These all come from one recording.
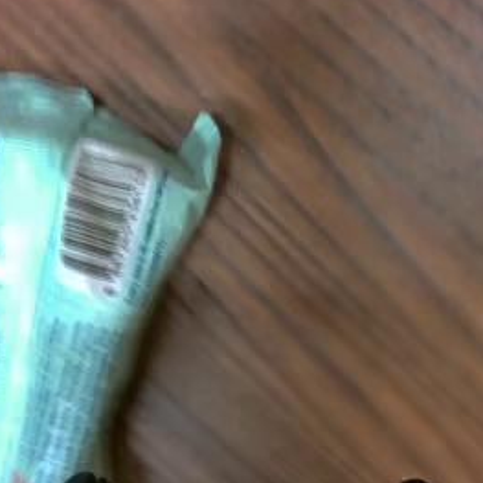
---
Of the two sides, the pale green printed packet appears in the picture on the left.
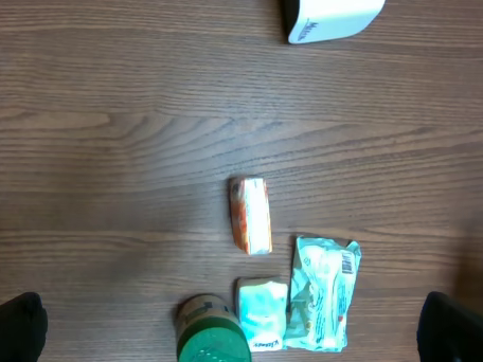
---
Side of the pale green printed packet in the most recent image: right.
